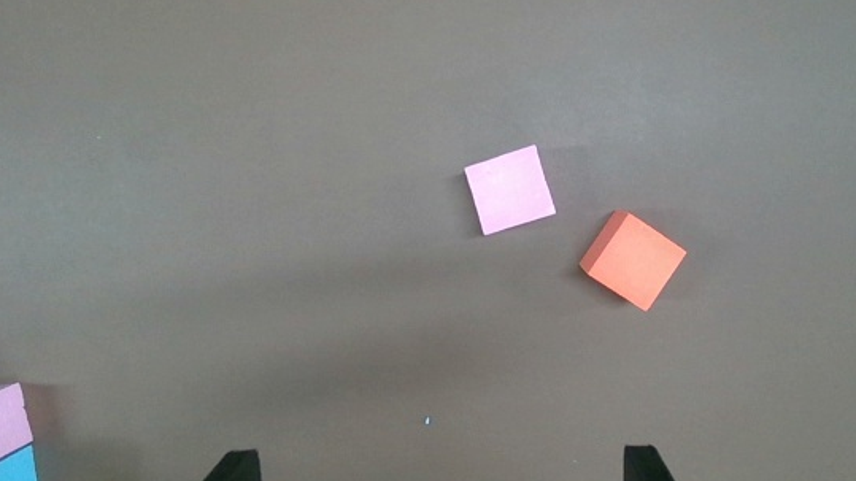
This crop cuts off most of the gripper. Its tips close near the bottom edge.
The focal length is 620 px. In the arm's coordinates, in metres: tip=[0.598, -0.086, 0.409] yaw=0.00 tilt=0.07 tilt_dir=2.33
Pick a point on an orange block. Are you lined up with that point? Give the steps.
Orange block: at (629, 256)
Going straight down, the gripper lands at: (490, 270)
Gap right in the picture ≈ 0.119 m
Gap up in the picture ≈ 0.017 m
Picture right, in the arm's axes = (cos(yaw), sin(yaw)) = (cos(0.00), sin(0.00)) = (1.000, 0.000)
Picture up, in the arm's axes = (-sin(yaw), cos(yaw)) = (0.000, 1.000)
Move = gap right × picture right + gap up × picture up = 0.119 × (1.000, 0.000) + 0.017 × (0.000, 1.000) = (0.119, 0.017) m
New position = tip + move = (0.598, -0.086) + (0.119, 0.017) = (0.717, -0.069) m
Distance to move = √(0.119² + 0.017²) = 0.120 m
Lined up (within 0.02 m)? 0.120 ≥ 0.02, so no
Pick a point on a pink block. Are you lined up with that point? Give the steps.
Pink block: at (508, 188)
Going straight down, the gripper lands at: (490, 270)
Gap right in the picture ≈ 0.018 m
Gap up in the picture ≈ 0.076 m
Picture right, in the arm's axes = (cos(yaw), sin(yaw)) = (cos(0.00), sin(0.00)) = (1.000, 0.000)
Picture up, in the arm's axes = (-sin(yaw), cos(yaw)) = (0.000, 1.000)
Move = gap right × picture right + gap up × picture up = 0.018 × (1.000, 0.000) + 0.076 × (0.000, 1.000) = (0.018, 0.076) m
New position = tip + move = (0.598, -0.086) + (0.018, 0.076) = (0.616, -0.010) m
Distance to move = √(0.018² + 0.076²) = 0.078 m
Lined up (within 0.02 m)? 0.078 ≥ 0.02, so no
